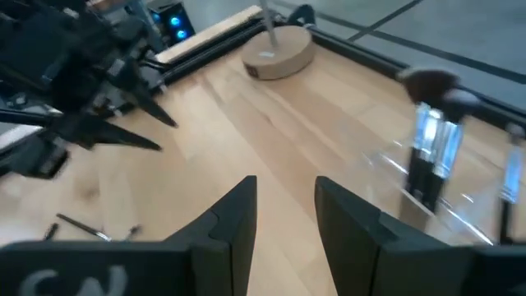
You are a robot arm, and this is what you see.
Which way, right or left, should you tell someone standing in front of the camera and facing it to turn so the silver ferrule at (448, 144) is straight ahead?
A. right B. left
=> B
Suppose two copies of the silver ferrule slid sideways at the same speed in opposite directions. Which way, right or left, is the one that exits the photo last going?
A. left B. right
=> A
